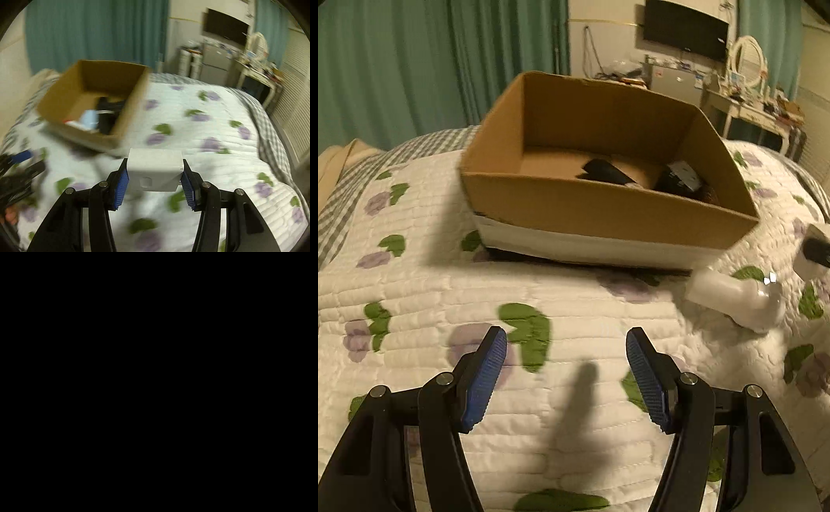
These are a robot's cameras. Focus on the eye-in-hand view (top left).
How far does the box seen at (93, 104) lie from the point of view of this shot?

30.0 centimetres

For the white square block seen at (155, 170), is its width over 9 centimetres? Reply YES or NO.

NO

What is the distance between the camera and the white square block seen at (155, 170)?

10.0 centimetres

